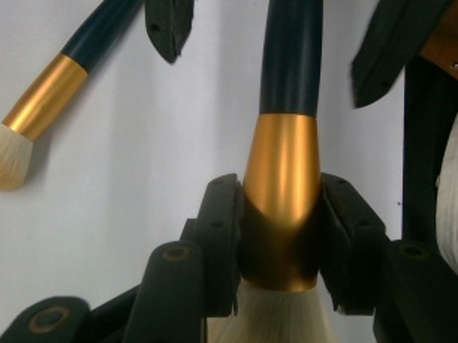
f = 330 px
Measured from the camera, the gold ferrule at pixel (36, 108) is 6.2 in away.
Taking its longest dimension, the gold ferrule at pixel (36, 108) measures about 1.7 in.
